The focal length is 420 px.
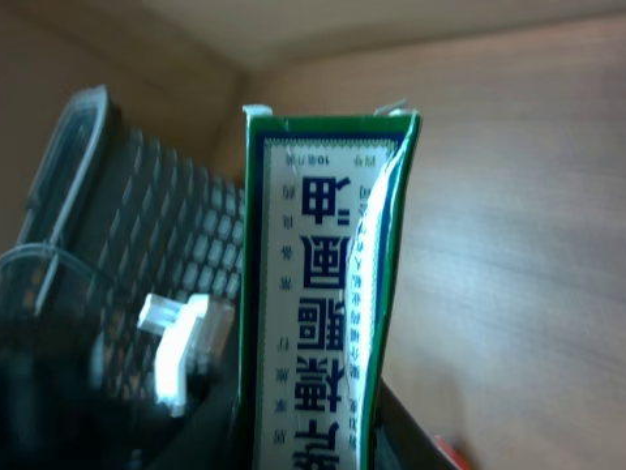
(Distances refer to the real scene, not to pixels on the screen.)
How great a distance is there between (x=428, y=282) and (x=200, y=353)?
0.22 m

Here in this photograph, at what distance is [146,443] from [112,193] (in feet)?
0.82

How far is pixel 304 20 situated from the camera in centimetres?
57.3

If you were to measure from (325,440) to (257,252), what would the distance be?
0.117ft

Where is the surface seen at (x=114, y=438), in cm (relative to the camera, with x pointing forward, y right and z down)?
(25.8, -12.3, 12.5)

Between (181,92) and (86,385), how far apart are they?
2.121 feet

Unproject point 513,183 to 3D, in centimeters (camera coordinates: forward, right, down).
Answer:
(37.3, 17.6, -4.5)

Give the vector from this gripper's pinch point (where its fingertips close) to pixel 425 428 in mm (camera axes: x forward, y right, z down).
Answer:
(269, 99, 132)

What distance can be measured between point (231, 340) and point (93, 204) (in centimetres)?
20.8

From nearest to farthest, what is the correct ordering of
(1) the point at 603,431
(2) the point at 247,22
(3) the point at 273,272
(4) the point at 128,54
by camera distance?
(3) the point at 273,272, (1) the point at 603,431, (2) the point at 247,22, (4) the point at 128,54

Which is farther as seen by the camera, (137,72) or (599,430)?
(137,72)

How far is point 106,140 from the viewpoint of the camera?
40.5 cm

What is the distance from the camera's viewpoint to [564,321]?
31.4cm

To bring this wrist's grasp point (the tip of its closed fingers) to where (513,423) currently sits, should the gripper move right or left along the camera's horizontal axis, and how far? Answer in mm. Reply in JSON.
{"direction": "right", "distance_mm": 152}

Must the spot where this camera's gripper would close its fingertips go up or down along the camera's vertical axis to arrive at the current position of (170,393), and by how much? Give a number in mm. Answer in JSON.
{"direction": "down", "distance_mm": 76}

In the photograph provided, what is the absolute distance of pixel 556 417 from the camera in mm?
299

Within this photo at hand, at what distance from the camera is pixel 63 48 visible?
654mm

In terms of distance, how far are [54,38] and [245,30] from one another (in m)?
0.30

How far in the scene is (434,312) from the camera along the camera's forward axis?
39.2 centimetres

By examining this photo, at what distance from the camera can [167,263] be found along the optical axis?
1.551 ft

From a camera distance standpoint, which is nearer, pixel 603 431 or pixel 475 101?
pixel 603 431

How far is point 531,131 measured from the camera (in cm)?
37.6

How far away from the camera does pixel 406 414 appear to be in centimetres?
7.2

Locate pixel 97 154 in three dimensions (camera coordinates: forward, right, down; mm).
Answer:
(397, -206, -76)

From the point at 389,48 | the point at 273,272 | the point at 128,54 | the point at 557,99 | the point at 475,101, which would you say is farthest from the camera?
the point at 128,54

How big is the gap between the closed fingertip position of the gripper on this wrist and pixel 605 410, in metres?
0.28

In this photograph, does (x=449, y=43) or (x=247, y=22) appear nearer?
(x=449, y=43)
